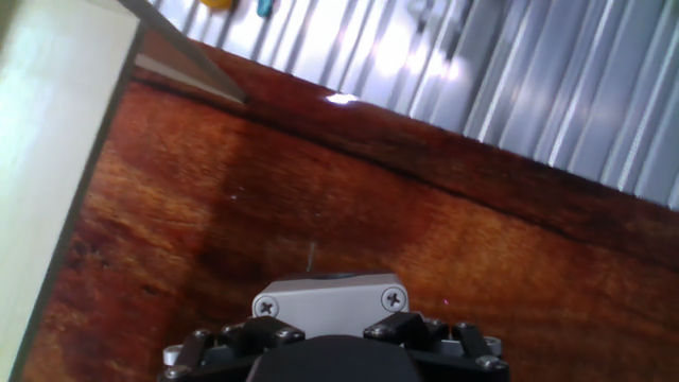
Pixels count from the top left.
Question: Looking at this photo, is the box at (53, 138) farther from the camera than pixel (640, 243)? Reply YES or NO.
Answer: NO

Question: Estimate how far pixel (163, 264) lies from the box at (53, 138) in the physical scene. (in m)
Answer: 0.279 m

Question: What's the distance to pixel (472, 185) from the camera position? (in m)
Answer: 0.509 m

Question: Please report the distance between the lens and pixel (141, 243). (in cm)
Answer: 50.8 cm

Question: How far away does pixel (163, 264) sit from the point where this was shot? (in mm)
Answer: 508 mm

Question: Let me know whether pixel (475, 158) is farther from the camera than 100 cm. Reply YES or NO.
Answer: NO

